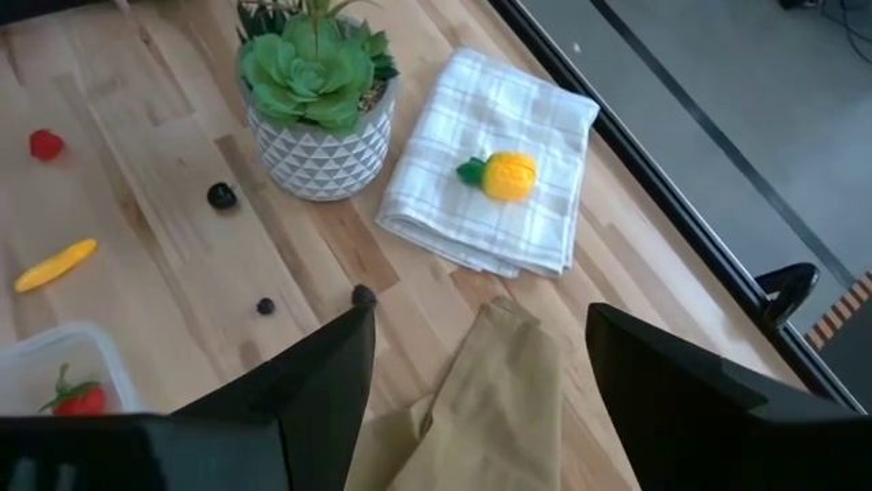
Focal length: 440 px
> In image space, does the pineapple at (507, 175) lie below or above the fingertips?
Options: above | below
above
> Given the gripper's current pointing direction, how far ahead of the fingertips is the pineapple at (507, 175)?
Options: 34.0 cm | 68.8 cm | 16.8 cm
34.0 cm
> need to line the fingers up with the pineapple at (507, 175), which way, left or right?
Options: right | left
right
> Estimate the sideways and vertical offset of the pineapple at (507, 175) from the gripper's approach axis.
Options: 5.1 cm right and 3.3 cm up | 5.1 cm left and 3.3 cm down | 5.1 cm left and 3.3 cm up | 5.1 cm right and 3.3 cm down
5.1 cm right and 3.3 cm down
